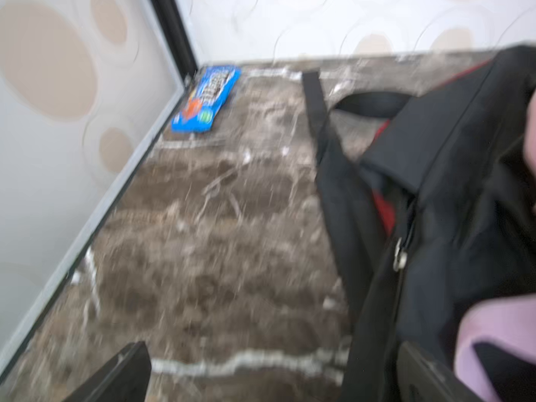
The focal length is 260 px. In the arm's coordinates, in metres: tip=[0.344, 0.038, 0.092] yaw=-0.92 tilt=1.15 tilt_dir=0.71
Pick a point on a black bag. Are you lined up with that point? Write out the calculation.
Black bag: at (470, 248)
Spot straight below the gripper: (290, 383)
Offset right in the image ≈ 0.107 m
Offset up in the image ≈ 0.052 m
Image right, in the arm's axes = (cos(yaw), sin(yaw)) = (cos(-0.92), sin(-0.92)) = (0.606, -0.796)
Image up, in the arm's axes = (-sin(yaw), cos(yaw)) = (0.796, 0.606)
Move = offset right * image right + offset up * image up = 0.107 * (0.606, -0.796) + 0.052 * (0.796, 0.606) = (0.106, -0.054) m
New position = tip + move = (0.344, 0.038) + (0.106, -0.054) = (0.450, -0.016) m
Length of the move = sqrt(0.106^2 + (-0.054)^2) = 0.119 m
Lined up (within 0.02 m)? 0.119 >= 0.02, so no
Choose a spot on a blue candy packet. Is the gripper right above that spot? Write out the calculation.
Blue candy packet: at (193, 119)
Spot straight below the gripper: (290, 383)
Offset right in the image ≈ -0.110 m
Offset up in the image ≈ 0.267 m
Image right, in the arm's axes = (cos(yaw), sin(yaw)) = (cos(-0.92), sin(-0.92)) = (0.606, -0.796)
Image up, in the arm's axes = (-sin(yaw), cos(yaw)) = (0.796, 0.606)
Move = offset right * image right + offset up * image up = -0.110 * (0.606, -0.796) + 0.267 * (0.796, 0.606) = (0.146, 0.249) m
New position = tip + move = (0.344, 0.038) + (0.146, 0.249) = (0.490, 0.287) m
Length of the move = sqrt(0.146^2 + 0.249^2) = 0.289 m
Lined up (within 0.02 m)? 0.289 >= 0.02, so no
